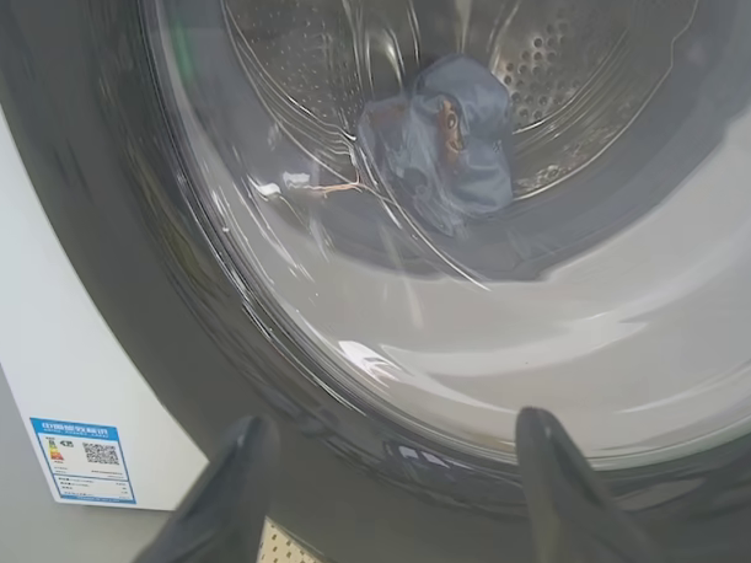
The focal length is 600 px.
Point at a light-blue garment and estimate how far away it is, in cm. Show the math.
Location: (444, 176)
Opposite edges: (411, 85), (490, 213)
Size in pixels = sqrt((490 - 411)^2 + (213 - 85)^2) = 150 px
True size ≈ 10.2 cm
Distance = focal length * true size / size in pixels = 600 * 10.2 / 150 = 40.8 cm
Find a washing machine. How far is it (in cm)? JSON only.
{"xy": [750, 86], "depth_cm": 33.1}
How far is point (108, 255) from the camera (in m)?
0.316
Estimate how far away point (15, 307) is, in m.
0.380
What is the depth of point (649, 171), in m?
0.369
